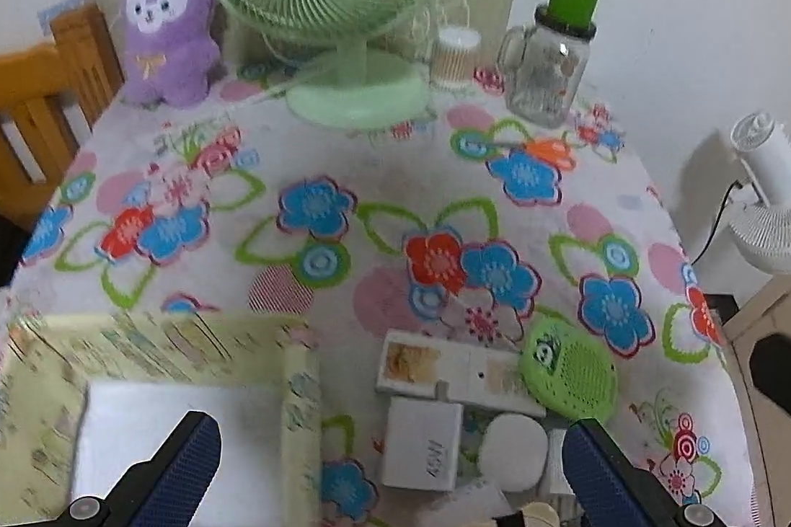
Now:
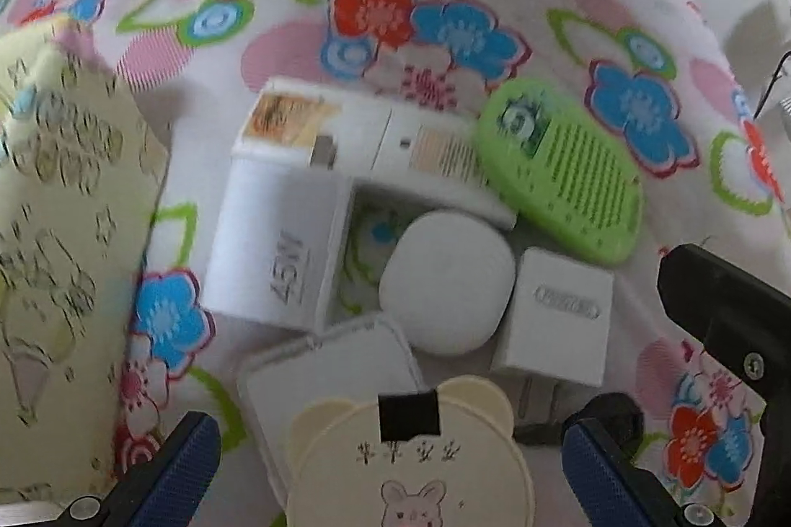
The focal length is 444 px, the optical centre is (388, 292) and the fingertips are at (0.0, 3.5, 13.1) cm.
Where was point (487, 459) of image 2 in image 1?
out of view
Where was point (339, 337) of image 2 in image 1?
[465, 492]
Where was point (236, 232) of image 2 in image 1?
[401, 441]
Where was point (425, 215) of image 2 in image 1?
[497, 417]
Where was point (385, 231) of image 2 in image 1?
[470, 424]
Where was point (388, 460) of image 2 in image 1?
out of view
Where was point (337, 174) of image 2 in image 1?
[452, 402]
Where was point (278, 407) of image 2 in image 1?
out of view
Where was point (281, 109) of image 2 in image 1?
[404, 355]
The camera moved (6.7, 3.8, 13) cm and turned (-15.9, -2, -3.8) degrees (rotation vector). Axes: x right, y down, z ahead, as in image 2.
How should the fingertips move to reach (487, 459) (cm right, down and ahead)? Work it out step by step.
Match in image 1: out of view, so can't triangulate
Depth ≈ 12.3 cm
Right of the camera ≈ 2.9 cm
Down from the camera ≈ 5.0 cm
From the fingertips = (right, down, depth) - fingertips = (2.9, 5.0, 12.3) - (0.0, 3.5, 13.1) = (2.9, 1.5, -0.8) cm
Is that point where the fingertips would close? maybe
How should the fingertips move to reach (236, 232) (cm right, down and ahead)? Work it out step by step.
Match in image 1: (401, 441)
Lens distortion: small
Corrected for the turn = (401, 441) rotated by (15.9, 2, 3.8) degrees = (410, 314)
Disparity in x = 410 - 236 = 174 px
Pixels from centre = 410 - 388 = 22 px
Depth = (focal length * move right - pixels from centre * move ahead) / disparity = (444 * 6.7 - 22 * 13) / 174 = (2974.8 - 286) / 174 = 2688.8 / 174 = 15.5 cm
Right of the camera ≈ -5.5 cm
Down from the camera ≈ -2.2 cm
From the fingertips = (right, down, depth) - fingertips = (-5.5, -2.2, 15.5) - (0.0, 3.5, 13.1) = (-5.5, -5.7, 2.4) cm
Is that point where the fingertips would close? no
